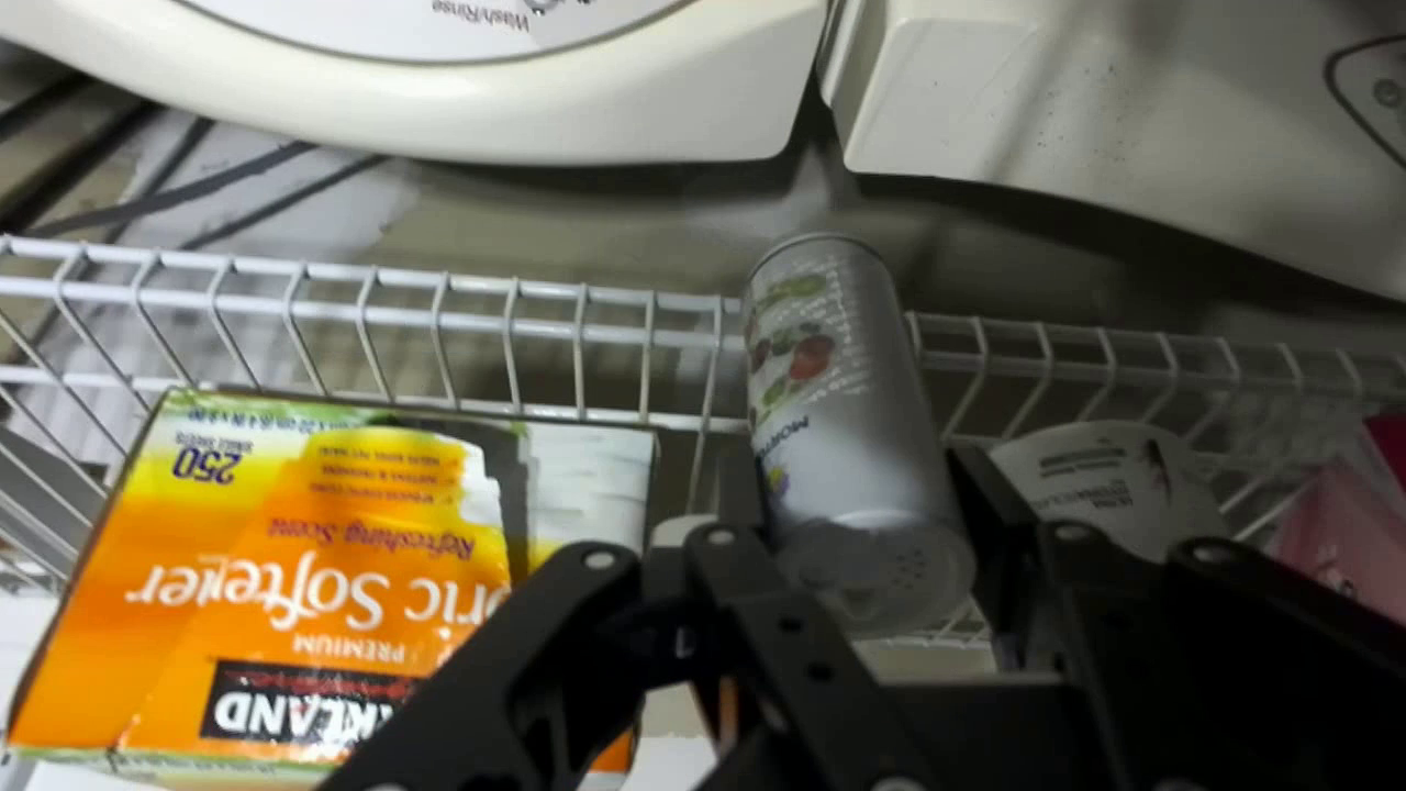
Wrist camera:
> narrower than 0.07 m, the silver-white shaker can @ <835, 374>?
yes
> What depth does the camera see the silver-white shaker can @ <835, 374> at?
16.6 cm
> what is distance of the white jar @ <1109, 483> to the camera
29.6 cm
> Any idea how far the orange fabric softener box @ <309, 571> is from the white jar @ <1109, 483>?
27.5 cm
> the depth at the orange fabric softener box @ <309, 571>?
24.8 cm
